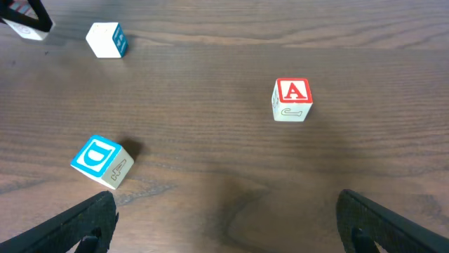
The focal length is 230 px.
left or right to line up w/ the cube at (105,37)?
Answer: I'm going with left.
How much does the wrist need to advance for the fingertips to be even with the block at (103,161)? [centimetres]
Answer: 7.4 centimetres ahead.
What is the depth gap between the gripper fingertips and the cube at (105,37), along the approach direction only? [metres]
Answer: The cube at (105,37): 0.197 metres.
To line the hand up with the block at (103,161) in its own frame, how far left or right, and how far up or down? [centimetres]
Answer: Move 9.2 centimetres left and 2.6 centimetres down.
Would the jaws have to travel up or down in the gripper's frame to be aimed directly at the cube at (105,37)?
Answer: Move the gripper up.
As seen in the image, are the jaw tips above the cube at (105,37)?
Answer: No.
